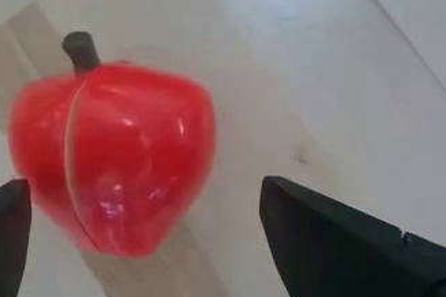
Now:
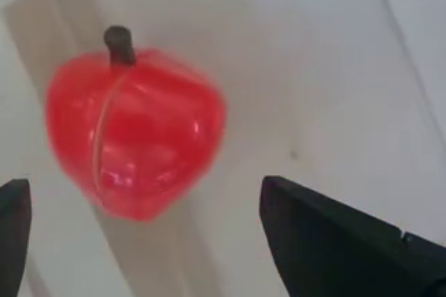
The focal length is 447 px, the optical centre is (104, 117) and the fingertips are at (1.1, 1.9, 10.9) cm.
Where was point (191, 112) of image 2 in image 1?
[173, 109]
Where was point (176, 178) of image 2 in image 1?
[169, 194]
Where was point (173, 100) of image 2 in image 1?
[149, 97]
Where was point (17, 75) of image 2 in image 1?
out of view
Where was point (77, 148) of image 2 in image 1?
[52, 179]
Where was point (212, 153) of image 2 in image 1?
[206, 161]
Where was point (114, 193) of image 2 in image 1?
[102, 227]
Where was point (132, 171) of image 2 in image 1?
[119, 195]
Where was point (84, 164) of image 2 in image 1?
[62, 197]
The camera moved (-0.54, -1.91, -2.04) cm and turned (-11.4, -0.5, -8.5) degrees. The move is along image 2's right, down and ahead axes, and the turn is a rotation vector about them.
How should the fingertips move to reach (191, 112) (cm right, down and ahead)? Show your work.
Match in image 1: (173, 109)
Lens distortion: small
With the camera's turn undone = (173, 109) rotated by (11.4, 0.5, 8.5) degrees = (186, 30)
Disparity in y = 30 - 112 = -82 px
Pixels from centre = 30 - 117 = -87 px
Depth = (focal length * move down - pixels from centre * move ahead) / disparity = (447 * (-1.91) - (-87) * (-2.04)) / (-82) = (-853.77 - 177.48) / (-82) = -1031.25 / (-82) = 12.6 cm
Right of the camera = (x - centre x) * depth / focal length = (191 - 104) * 12.6 / 447 = 2.5 cm
Down from the camera = (y - centre y) * depth / focal length = (112 - 117) * 12.6 / 447 = -0.1 cm
Offset = (right, down, depth) - fingertips = (2.5, -0.1, 12.6) - (1.1, 1.9, 10.9) = (1.4, -2.0, 1.7) cm
Between the fingers? no
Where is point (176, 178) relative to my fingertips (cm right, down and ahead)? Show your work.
Match in image 1: (169, 194)
Lens distortion: small
With the camera's turn undone = (169, 194) rotated by (11.4, 0.5, 8.5) degrees = (167, 114)
Disparity in y = 114 - 178 = -64 px
Pixels from centre = 114 - 117 = -3 px
Depth = (focal length * move down - pixels from centre * move ahead) / disparity = (447 * (-1.91) - (-3) * (-2.04)) / (-64) = (-853.77 - 6.12) / (-64) = -859.89 / (-64) = 13.4 cm
Right of the camera = (x - centre x) * depth / focal length = (176 - 104) * 13.4 / 447 = 2.2 cm
Down from the camera = (y - centre y) * depth / focal length = (178 - 117) * 13.4 / 447 = 1.8 cm
Offset = (right, down, depth) - fingertips = (2.2, 1.8, 13.4) - (1.1, 1.9, 10.9) = (1.1, -0.1, 2.5) cm
Between the fingers? no
